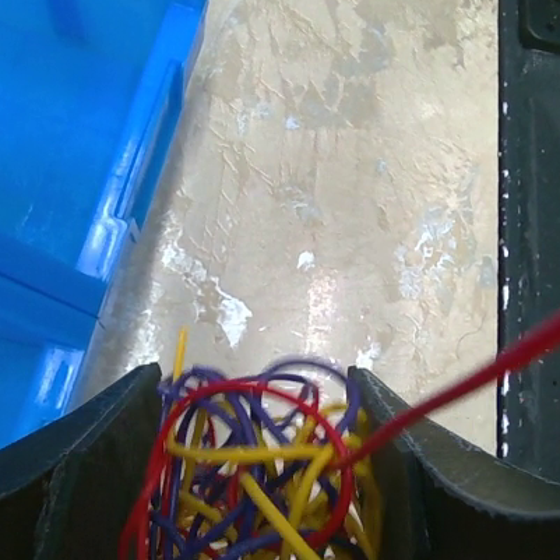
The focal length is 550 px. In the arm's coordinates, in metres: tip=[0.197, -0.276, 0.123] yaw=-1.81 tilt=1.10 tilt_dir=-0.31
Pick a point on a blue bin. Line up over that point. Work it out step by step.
Blue bin: pixel (4, 84)
Where the gripper would land: (227, 402)
Error right in the image: about -0.114 m
Error up in the image: about 0.151 m
Image right, in the arm's axes = (cos(yaw), sin(yaw)) = (cos(-1.81), sin(-1.81)) = (-0.237, -0.972)
Image up, in the arm's axes = (-sin(yaw), cos(yaw)) = (0.972, -0.237)
Move = error right * image right + error up * image up = -0.114 * (-0.237, -0.972) + 0.151 * (0.972, -0.237) = (0.174, 0.075) m
New position = tip + move = (0.197, -0.276) + (0.174, 0.075) = (0.371, -0.201) m
Length of the move = sqrt(0.174^2 + 0.075^2) = 0.189 m
Lined up to begin with (within 0.02 m)? 0.189 >= 0.02, so no
